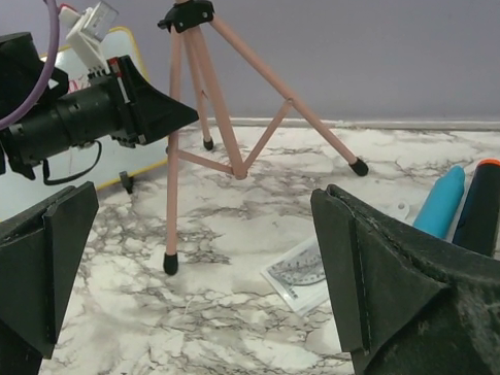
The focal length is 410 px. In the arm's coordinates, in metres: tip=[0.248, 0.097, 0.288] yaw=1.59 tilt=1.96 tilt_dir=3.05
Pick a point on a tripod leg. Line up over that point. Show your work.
Tripod leg: at (229, 35)
Going straight down, the gripper lands: below the image
Error right in the image ~ 0.007 m
Error up in the image ~ 0.382 m
Image right, in the arm's axes = (cos(yaw), sin(yaw)) = (cos(1.59), sin(1.59)) = (-0.019, 1.000)
Image up, in the arm's axes = (-sin(yaw), cos(yaw)) = (-1.000, -0.019)
Move = error right * image right + error up * image up = 0.007 * (-0.019, 1.000) + 0.382 * (-1.000, -0.019) = (-0.382, 0.000) m
New position = tip + move = (0.248, 0.097) + (-0.382, 0.000) = (-0.134, 0.097) m
Distance to move = sqrt((-0.382)**2 + 0.000**2) = 0.382 m
Lined up before moving (within 0.02 m)? 0.382 >= 0.02, so no
